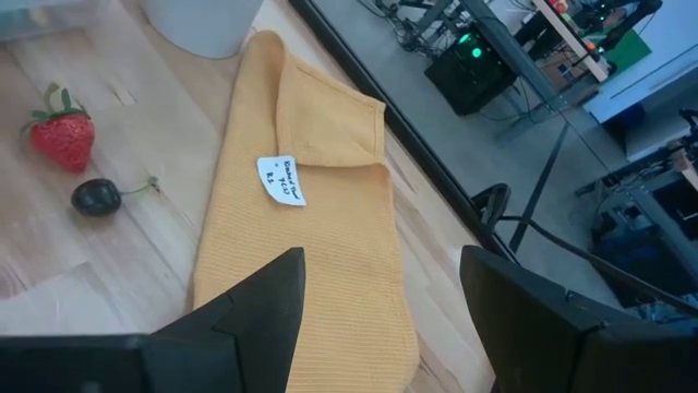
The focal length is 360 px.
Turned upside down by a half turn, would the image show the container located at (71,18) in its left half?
no
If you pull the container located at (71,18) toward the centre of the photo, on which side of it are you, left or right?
right
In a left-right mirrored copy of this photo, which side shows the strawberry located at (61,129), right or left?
right
